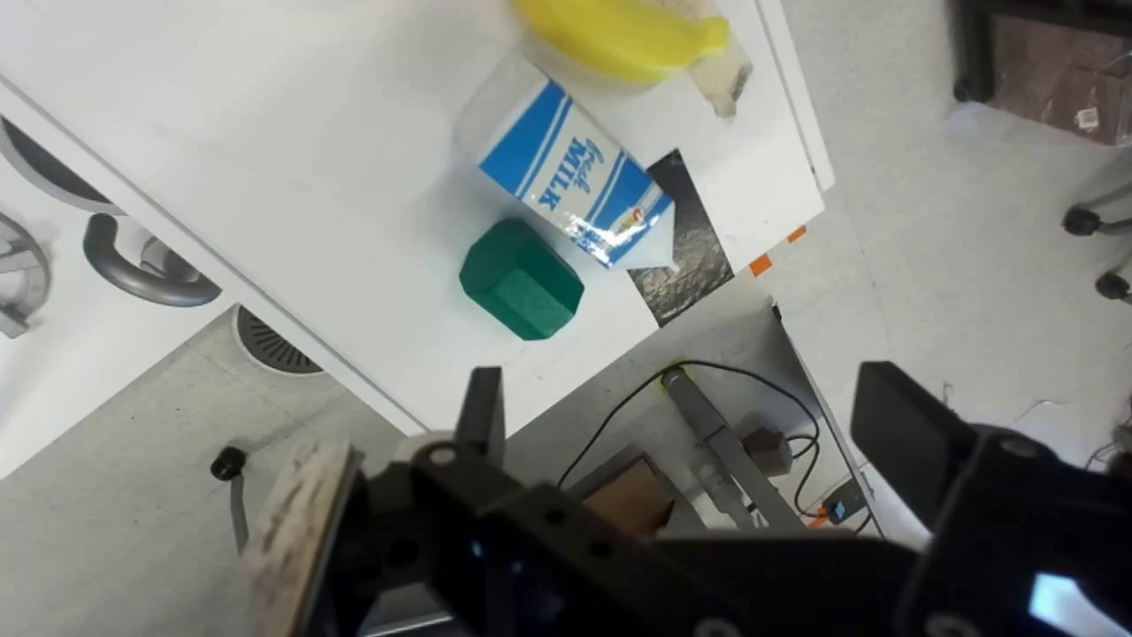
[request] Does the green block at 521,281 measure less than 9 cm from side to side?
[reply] Yes
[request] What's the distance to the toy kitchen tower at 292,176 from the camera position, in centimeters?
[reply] About 24.8 cm
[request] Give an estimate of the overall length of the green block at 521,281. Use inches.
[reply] About 2.1 in
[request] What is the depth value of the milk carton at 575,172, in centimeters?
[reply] About 23.1 cm
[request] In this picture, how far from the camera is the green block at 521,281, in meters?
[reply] About 0.257 m
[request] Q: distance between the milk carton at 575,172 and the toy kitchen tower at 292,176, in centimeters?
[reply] About 10.9 cm
